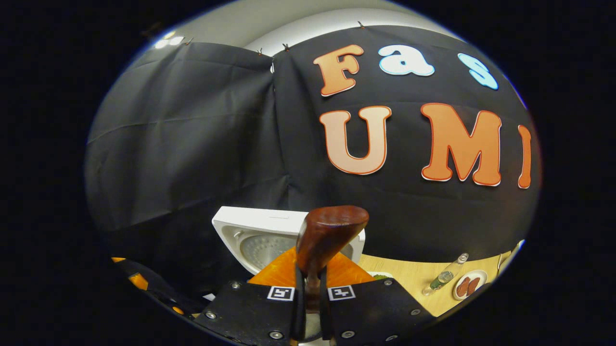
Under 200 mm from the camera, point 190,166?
no
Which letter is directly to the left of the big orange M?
The letter U is directly to the left of the M.
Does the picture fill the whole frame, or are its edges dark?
The edges are black, with the scene showing only inside a rounded fisheye-style area.
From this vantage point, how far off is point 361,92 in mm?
320 mm
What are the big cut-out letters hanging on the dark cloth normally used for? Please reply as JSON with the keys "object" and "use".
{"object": "cut-out letters", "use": "spelling out words as a decoration or sign"}
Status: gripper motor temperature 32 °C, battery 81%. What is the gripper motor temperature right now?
32 °C
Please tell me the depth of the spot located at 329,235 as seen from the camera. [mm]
68 mm
